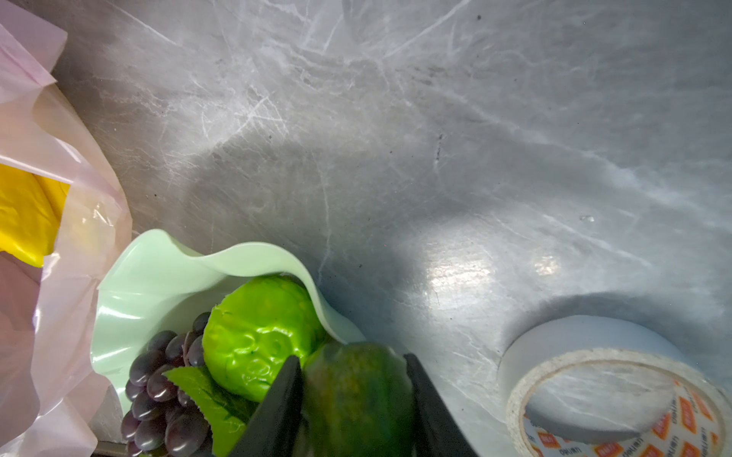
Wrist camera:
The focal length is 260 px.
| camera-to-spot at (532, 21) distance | 11.3 centimetres. |
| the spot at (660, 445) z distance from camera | 13.9 centimetres. |
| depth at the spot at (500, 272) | 14.6 centimetres. |
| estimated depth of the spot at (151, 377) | 14.7 centimetres. |
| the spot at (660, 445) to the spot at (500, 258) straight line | 12.6 centimetres. |
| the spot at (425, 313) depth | 16.7 centimetres. |
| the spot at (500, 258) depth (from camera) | 14.4 centimetres. |
